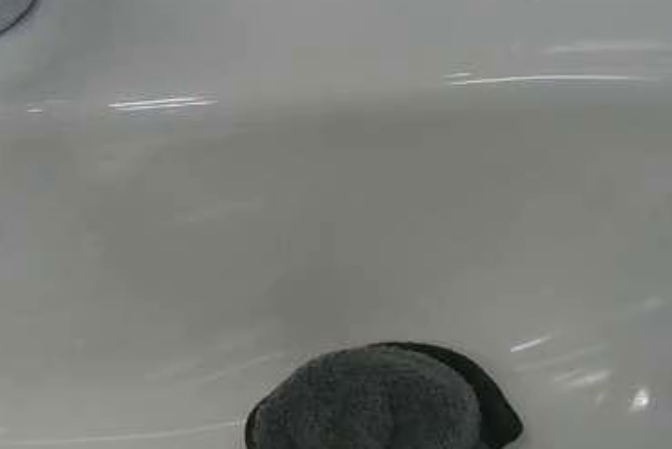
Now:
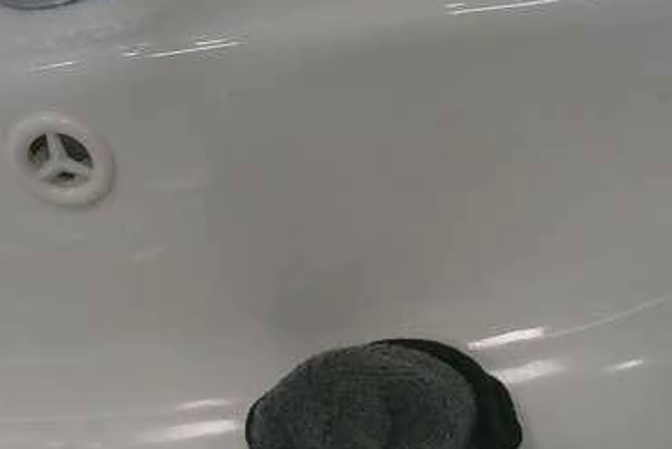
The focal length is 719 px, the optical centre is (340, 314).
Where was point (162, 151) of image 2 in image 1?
[41, 205]
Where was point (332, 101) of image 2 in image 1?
[207, 168]
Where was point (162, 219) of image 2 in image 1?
[45, 266]
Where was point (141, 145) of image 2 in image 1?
[21, 199]
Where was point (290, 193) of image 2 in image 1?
[170, 249]
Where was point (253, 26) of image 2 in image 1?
[128, 93]
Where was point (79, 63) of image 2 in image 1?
out of view
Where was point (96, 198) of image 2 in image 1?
out of view
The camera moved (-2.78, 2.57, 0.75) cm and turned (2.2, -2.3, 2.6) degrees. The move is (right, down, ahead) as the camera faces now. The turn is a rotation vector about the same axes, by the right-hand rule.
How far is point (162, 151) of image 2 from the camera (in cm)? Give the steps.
In image 1: (41, 205)
Lens distortion: small
Without the rotation = (41, 205) rotated by (-2.2, 2.3, -2.6) degrees = (72, 247)
Disparity in y = 247 - 151 = 96 px
Pixels from centre = 247 - 314 = -67 px
Depth = (focal length · move down - pixels from centre · move ahead) / disparity = (719 · 2.57 - (-67) · 0.75) / 96 = (1847.83 - (-50.25)) / 96 = 1898.08 / 96 = 19.8 cm
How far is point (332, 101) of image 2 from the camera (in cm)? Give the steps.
In image 1: (207, 168)
Lens distortion: small
Without the rotation = (207, 168) rotated by (-2.2, 2.3, -2.6) degrees = (232, 203)
Disparity in y = 203 - 101 = 102 px
Pixels from centre = 203 - 314 = -111 px
Depth = (focal length · move down - pixels from centre · move ahead) / disparity = (719 · 2.57 - (-111) · 0.75) / 102 = (1847.83 - (-83.25)) / 102 = 1931.08 / 102 = 18.9 cm
